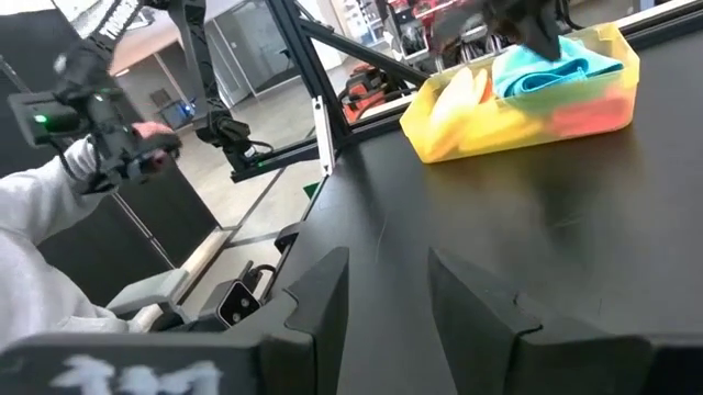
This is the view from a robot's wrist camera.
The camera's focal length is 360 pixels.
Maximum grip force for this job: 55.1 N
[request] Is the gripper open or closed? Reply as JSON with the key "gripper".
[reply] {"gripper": "open"}
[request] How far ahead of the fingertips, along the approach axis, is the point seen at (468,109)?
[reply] 326 millimetres
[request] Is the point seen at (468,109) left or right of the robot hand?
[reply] right
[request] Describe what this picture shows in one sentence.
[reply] A gripper's two dark jaws point over a black tabletop toward a yellowish translucent bin of colourful items, while a person in a light sweatshirt and other robotic equipment are visible at the left.
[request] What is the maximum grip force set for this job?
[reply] 55.1 N
